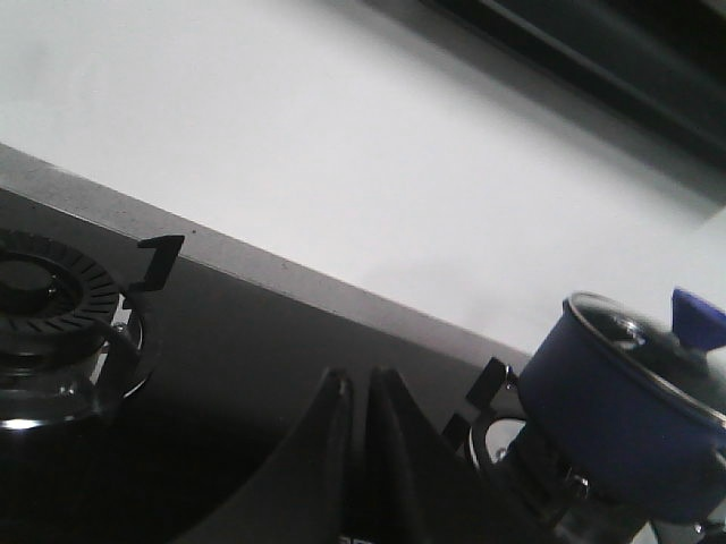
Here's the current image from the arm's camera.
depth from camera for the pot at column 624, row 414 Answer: 351 mm
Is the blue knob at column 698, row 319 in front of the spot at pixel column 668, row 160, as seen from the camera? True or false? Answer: true
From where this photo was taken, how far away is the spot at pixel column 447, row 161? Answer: 602 mm
